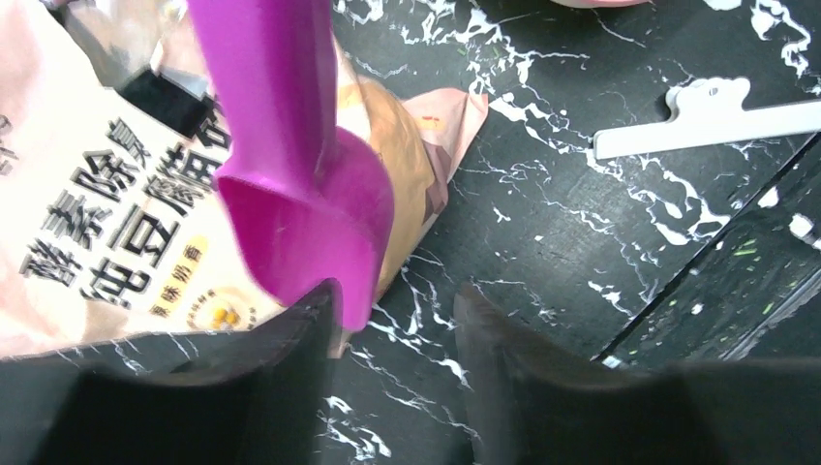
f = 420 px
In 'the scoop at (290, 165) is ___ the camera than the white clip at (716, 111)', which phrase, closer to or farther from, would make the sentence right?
Closer to.

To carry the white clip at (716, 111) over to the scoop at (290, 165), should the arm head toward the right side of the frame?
No.

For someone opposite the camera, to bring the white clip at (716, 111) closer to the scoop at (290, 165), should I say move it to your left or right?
Right.

